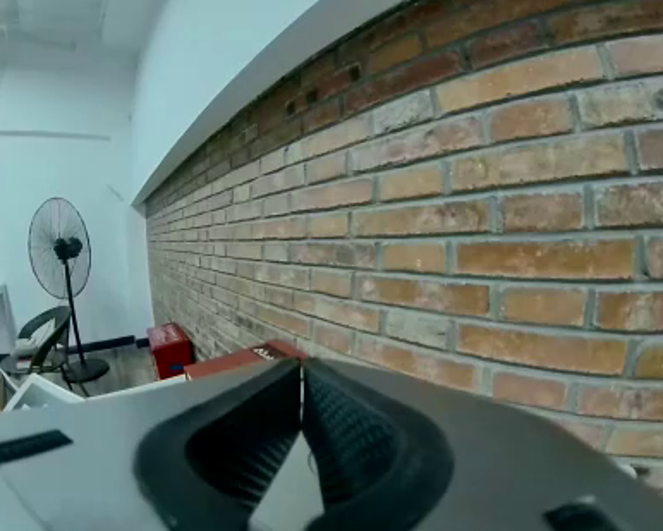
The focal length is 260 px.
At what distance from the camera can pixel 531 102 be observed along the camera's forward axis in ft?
0.799

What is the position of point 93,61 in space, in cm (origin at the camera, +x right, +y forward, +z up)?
(-229.4, 141.8, 189.7)

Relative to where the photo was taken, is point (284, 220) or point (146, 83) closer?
point (284, 220)

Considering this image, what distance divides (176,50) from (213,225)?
2.673 feet

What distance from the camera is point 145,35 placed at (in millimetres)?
1490

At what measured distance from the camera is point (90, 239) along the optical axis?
5.720 ft

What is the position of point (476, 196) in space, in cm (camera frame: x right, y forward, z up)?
(19.6, 31.9, 8.6)

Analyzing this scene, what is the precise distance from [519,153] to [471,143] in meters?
0.065

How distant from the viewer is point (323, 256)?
0.526 m

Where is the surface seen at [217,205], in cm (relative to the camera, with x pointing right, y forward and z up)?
(-41.1, 86.1, 21.0)

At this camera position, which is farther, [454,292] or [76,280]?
[76,280]

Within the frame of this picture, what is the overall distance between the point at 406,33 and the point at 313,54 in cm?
18.3

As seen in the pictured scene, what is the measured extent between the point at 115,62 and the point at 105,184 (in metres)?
1.295

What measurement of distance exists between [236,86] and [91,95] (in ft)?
8.262

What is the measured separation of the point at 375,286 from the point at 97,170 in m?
2.635

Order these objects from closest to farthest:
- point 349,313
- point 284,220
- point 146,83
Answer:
point 349,313 → point 284,220 → point 146,83

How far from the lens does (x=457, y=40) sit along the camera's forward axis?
0.278m

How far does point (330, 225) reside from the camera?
19.79 inches

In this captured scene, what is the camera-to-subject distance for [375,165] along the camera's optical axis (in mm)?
416

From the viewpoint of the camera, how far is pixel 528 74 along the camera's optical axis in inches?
9.26

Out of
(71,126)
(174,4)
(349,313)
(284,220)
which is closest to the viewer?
(349,313)

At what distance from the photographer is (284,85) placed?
0.540 metres
